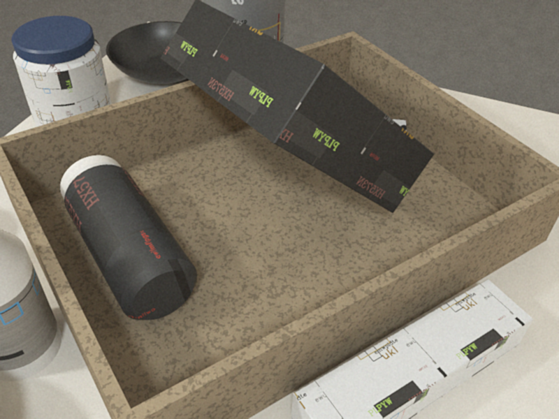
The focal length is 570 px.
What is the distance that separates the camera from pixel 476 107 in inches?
26.88

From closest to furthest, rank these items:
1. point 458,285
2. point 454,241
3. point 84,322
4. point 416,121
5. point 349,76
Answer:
point 84,322, point 454,241, point 458,285, point 416,121, point 349,76

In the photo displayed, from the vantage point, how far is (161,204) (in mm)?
544

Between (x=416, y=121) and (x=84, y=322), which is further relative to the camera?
(x=416, y=121)

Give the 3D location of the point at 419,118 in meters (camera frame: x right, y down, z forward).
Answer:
(0.147, -0.095, 0.600)

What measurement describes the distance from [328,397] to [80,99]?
395 millimetres

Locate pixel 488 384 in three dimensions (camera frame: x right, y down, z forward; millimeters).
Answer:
(154, 129, 422)

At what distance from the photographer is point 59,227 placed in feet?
1.702

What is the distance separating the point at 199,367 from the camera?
0.422 m

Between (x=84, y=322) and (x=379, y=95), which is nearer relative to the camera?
(x=84, y=322)

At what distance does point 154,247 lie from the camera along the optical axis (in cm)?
42.3

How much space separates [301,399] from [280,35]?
392 millimetres

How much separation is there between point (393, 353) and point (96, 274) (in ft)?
0.825

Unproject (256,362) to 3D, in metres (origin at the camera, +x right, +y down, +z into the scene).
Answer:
(-0.014, 0.094, 0.353)

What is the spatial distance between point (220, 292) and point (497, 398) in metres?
0.225

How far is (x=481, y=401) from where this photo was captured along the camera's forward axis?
41.2 centimetres

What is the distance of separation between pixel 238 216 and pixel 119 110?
0.485 ft

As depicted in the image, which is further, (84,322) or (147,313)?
(147,313)

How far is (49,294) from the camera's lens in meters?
0.469

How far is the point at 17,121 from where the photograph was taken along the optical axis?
6.156 ft

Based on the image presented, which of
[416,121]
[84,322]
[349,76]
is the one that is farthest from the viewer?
[349,76]

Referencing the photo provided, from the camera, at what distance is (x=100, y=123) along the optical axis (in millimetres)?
531

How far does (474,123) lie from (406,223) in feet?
0.373
